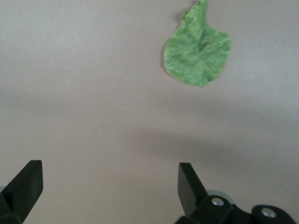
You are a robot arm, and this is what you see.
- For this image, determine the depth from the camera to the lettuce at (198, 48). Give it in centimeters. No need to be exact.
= 39
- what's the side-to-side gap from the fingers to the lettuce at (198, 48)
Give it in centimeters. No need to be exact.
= right by 13
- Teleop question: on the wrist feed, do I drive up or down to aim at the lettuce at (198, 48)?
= up
